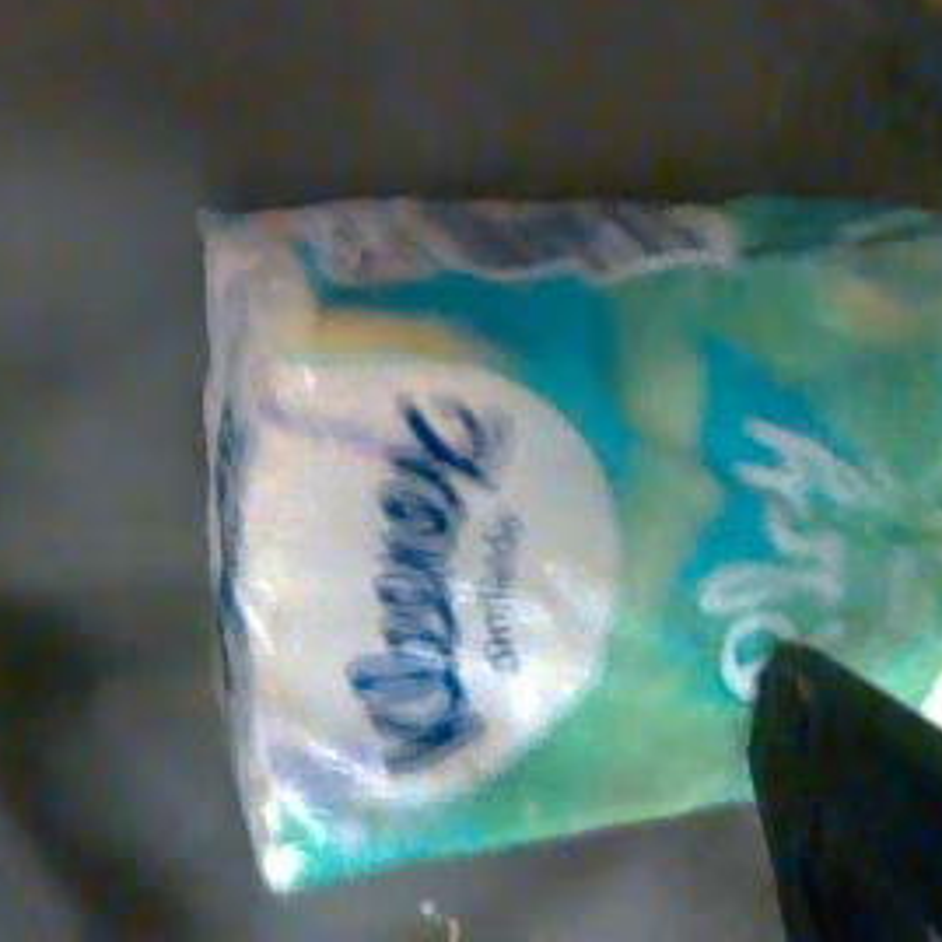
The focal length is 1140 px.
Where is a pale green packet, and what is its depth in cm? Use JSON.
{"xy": [621, 432], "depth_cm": 8.9}
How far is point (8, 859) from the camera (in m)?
0.113
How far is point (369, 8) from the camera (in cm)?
10.9
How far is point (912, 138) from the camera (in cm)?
11.4
